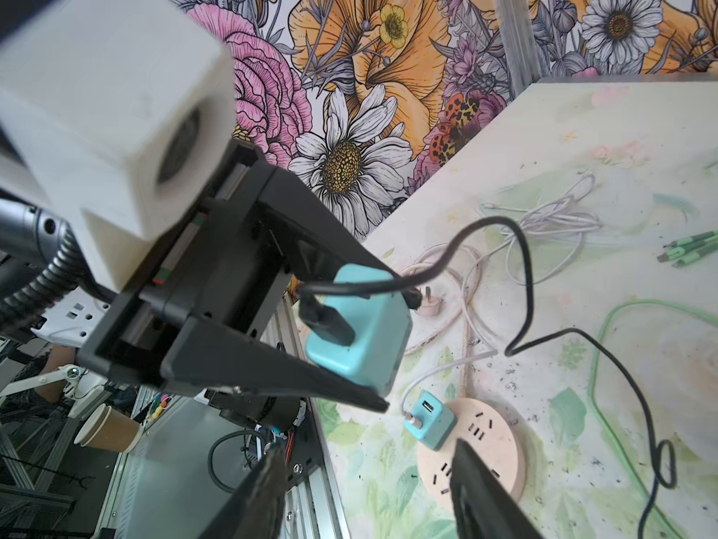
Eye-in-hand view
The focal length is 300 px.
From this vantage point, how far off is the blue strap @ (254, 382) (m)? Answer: blue strap not found
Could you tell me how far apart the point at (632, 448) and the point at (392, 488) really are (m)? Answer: ~0.233 m
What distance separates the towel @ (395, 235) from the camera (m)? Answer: no towel in view
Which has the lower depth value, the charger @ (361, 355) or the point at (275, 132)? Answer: the charger @ (361, 355)
